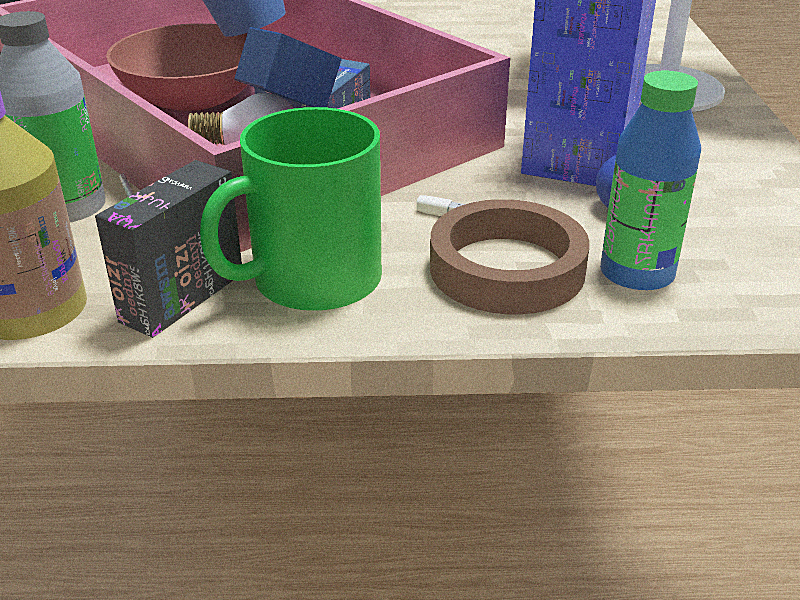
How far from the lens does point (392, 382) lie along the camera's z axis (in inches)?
21.16

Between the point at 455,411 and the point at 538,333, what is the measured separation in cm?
109.1

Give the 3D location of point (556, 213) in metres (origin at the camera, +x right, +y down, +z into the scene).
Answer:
(0.104, -0.057, 0.614)

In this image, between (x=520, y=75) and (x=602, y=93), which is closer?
(x=602, y=93)

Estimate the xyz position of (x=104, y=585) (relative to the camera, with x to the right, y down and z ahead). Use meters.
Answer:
(-0.421, 0.407, 1.321)

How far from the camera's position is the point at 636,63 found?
65.3 centimetres

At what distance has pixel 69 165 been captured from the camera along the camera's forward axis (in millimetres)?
631

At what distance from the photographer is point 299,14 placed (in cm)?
89.4

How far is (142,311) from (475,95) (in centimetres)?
31.1

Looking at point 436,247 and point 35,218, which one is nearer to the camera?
point 35,218

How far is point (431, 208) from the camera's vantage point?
655 millimetres

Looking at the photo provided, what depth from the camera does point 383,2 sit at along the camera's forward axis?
1.061 meters

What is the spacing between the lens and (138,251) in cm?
50.9

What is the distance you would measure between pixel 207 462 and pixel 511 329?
107.4cm

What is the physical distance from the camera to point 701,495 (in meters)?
1.461

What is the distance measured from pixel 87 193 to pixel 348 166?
0.233 m

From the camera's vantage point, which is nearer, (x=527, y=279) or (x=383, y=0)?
(x=527, y=279)

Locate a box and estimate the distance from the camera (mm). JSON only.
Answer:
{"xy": [165, 248], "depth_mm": 527}

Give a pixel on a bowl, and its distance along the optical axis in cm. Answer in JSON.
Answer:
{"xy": [179, 60], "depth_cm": 85.6}
